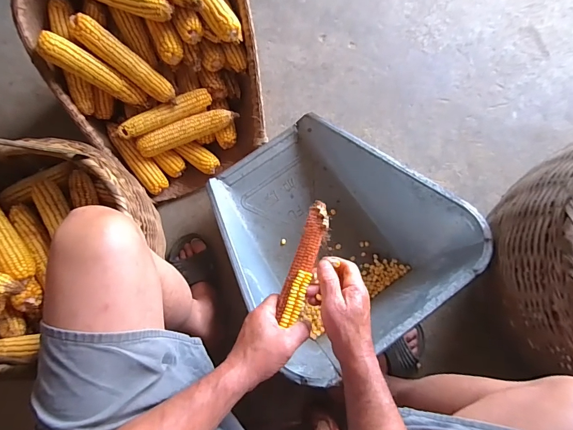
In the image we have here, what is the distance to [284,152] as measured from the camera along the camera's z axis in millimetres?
820

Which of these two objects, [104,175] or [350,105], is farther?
[350,105]

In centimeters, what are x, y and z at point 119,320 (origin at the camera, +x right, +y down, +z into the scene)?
(-17.6, 11.0, 36.6)

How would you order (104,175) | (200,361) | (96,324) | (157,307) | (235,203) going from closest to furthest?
(96,324) < (157,307) < (200,361) < (104,175) < (235,203)

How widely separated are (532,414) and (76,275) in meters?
0.486

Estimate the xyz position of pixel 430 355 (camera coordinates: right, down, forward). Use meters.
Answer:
(0.325, 0.321, 0.851)

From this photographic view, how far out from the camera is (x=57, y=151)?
1.746 ft

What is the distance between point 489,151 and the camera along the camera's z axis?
92.5 centimetres

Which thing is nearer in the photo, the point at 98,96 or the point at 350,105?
the point at 98,96

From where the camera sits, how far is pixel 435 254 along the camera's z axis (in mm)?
756

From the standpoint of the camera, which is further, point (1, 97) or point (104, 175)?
point (1, 97)

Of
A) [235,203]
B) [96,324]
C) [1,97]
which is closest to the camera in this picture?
[96,324]

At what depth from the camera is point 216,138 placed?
0.839 meters

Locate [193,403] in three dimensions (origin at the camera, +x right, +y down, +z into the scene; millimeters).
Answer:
(-99, 199, 374)

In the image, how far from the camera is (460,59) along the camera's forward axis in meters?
0.990

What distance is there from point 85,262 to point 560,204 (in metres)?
0.605

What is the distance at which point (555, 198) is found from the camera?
1.760 ft

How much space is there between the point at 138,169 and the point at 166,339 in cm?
49.2

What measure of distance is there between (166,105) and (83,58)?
0.570ft

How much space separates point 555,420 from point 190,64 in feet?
2.632

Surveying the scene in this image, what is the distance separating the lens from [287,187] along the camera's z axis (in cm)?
82.1

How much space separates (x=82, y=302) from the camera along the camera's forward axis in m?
0.349

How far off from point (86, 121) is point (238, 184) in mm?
346
